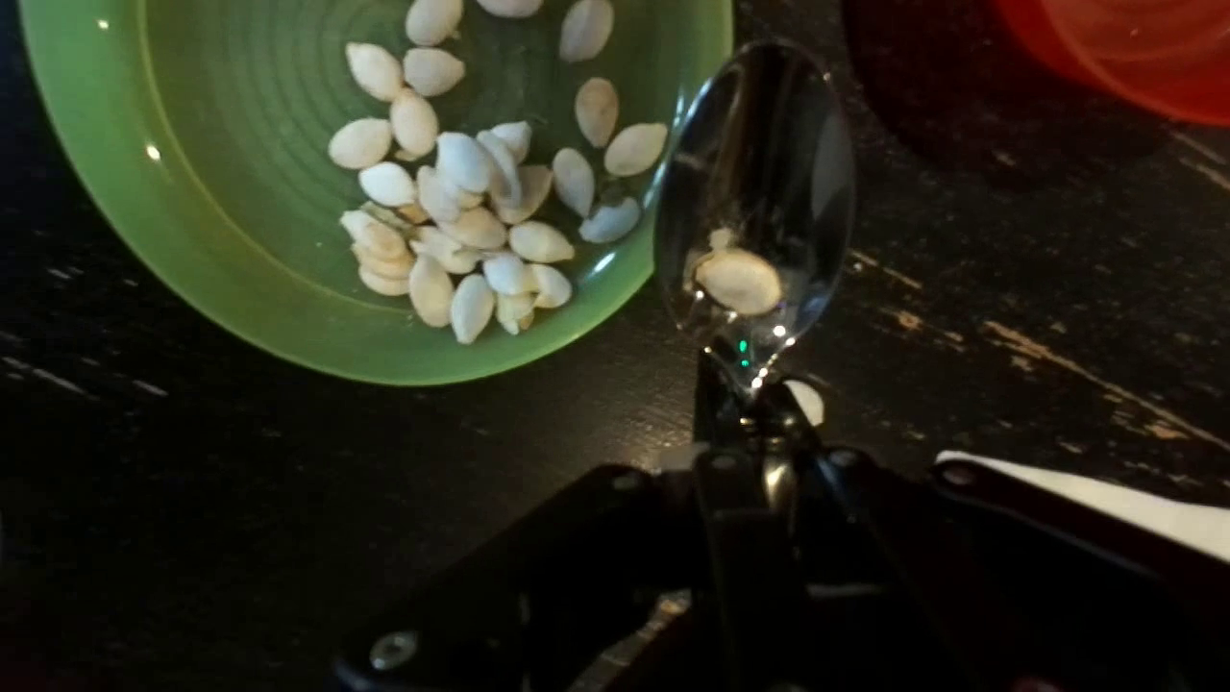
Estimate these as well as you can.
Input: To centre the green bowl at (203, 94) in view, should the wrist camera pan left or right?
Output: Left.
Input: Sliding the green bowl at (203, 94) straight sideways out of the frame, which way is the longer trip, left or right?
Output: Right.
